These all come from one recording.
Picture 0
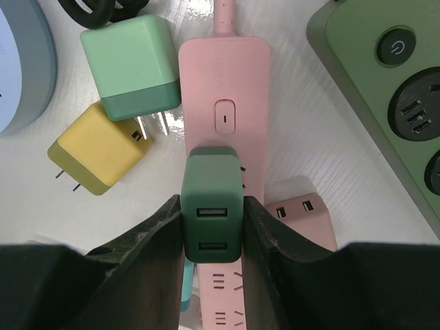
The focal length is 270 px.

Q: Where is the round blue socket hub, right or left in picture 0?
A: left
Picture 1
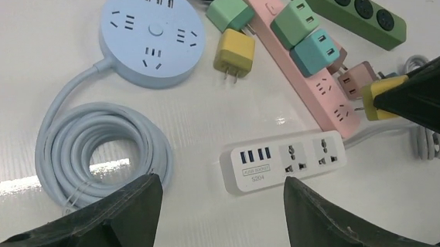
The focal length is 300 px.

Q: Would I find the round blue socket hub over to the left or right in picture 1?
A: left
